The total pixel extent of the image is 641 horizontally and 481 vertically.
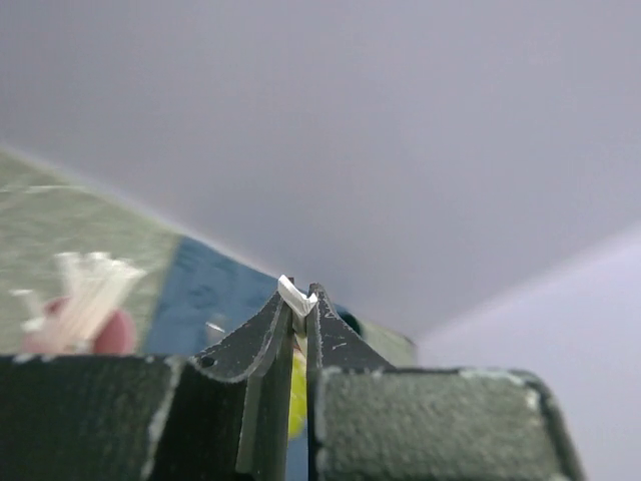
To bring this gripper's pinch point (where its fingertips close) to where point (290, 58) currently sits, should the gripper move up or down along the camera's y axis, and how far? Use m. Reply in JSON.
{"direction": "up", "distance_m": 0.288}

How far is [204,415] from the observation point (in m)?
0.037

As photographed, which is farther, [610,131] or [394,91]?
[610,131]

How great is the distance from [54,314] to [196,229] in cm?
39.6

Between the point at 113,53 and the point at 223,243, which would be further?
the point at 223,243

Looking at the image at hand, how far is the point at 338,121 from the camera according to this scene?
64.9 centimetres

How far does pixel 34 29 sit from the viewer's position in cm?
54.1

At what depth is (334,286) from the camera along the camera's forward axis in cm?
97.5

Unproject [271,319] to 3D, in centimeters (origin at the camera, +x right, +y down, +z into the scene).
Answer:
(-1.2, 2.0, 10.3)

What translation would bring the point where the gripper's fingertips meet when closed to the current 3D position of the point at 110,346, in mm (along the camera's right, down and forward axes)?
(-256, 112, 340)

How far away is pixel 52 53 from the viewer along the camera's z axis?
56.4 cm

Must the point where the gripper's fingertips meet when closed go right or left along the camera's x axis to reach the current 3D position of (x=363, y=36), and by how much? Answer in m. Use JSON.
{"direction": "right", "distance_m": 0.068}

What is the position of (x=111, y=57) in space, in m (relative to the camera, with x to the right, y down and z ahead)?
(-0.304, -0.272, 0.568)

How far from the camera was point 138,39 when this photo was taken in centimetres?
55.1

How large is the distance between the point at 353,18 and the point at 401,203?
1.175 ft

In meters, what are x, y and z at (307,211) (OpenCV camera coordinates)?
(-0.023, -0.063, 0.796)

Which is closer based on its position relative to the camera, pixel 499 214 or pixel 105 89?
pixel 105 89

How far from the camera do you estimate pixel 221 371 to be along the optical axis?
0.068 meters

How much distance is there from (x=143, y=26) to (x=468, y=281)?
844mm

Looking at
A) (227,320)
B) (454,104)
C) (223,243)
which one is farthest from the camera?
(223,243)

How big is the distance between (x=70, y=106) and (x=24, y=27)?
11.7 centimetres

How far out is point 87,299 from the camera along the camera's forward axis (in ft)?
1.513

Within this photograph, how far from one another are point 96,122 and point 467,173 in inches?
25.79

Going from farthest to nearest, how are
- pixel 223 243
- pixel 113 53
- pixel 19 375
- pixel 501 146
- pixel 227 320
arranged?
pixel 223 243 → pixel 227 320 → pixel 501 146 → pixel 113 53 → pixel 19 375

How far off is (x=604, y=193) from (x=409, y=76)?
48.1 cm

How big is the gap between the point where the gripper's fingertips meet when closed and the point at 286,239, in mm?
709

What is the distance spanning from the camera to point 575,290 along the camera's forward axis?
2.904 ft
